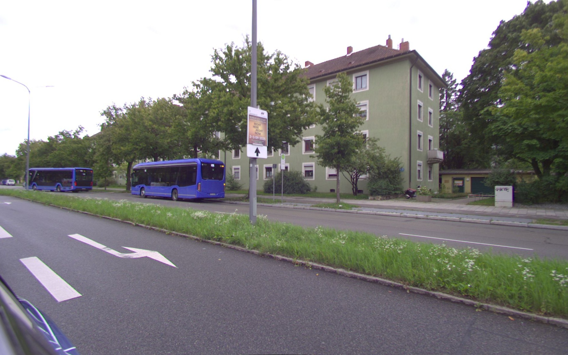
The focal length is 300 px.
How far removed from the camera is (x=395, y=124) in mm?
27239

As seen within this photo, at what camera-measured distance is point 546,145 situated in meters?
16.6

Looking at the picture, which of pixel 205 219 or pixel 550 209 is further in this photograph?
pixel 550 209

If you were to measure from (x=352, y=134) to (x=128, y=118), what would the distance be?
27.4 metres

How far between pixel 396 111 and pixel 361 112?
10785 millimetres

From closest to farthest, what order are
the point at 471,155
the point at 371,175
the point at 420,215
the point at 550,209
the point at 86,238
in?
the point at 86,238, the point at 420,215, the point at 550,209, the point at 371,175, the point at 471,155

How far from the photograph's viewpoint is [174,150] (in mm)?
33340

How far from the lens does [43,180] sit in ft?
140

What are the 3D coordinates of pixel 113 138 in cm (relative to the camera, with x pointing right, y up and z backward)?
(-1875, 414, -3338)

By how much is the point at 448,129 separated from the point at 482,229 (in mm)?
35393

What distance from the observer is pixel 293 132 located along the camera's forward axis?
21.1 m

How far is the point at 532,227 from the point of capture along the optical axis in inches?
434

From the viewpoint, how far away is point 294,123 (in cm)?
2195

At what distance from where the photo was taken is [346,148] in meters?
17.1

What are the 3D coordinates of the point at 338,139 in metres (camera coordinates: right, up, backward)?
(3.29, 2.03, -16.52)

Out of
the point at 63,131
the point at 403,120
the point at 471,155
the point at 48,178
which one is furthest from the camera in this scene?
the point at 63,131

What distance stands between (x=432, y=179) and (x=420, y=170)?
4.05 meters

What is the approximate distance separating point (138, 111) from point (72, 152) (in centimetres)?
2532

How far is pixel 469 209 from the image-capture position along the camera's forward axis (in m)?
15.9

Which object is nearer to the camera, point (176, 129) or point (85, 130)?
point (176, 129)

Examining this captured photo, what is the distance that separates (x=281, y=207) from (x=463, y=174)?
88.2 feet

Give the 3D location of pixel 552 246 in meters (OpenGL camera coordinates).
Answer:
(6.55, -1.64, -7.09)

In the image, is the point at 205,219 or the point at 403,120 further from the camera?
the point at 403,120
